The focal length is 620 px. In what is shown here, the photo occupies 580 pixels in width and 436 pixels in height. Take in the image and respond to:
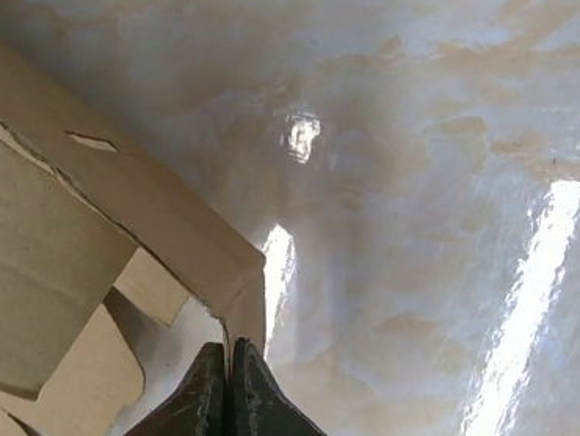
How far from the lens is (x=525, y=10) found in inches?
7.93

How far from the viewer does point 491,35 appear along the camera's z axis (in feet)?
0.670

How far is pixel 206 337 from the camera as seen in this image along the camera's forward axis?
0.236 m

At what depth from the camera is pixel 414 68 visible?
210 millimetres

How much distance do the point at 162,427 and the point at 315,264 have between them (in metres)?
0.139

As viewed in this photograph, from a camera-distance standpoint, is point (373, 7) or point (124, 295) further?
point (124, 295)

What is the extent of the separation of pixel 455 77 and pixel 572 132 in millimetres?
41

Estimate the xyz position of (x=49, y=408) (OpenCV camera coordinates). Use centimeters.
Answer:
(-9.9, 7.8, 24.0)

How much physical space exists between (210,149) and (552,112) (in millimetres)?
115

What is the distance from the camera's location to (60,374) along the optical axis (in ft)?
0.766

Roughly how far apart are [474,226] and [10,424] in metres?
0.201

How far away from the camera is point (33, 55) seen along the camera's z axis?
9.28 inches

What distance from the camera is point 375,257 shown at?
21.9cm

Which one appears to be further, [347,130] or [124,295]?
[124,295]

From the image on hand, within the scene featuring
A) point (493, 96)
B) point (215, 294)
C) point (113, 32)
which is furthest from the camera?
point (113, 32)

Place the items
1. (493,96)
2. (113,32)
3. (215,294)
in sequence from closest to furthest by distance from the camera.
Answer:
1. (215,294)
2. (493,96)
3. (113,32)

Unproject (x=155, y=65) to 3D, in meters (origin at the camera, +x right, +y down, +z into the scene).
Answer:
(-0.049, -0.056, 0.227)

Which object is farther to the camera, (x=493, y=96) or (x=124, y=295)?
(x=124, y=295)

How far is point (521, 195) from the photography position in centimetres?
20.8

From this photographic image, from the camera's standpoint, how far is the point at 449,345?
0.218 m

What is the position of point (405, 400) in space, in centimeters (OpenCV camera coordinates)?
(4.2, 6.7, 22.3)

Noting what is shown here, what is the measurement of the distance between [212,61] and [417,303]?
112 millimetres

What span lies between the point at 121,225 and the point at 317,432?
60mm
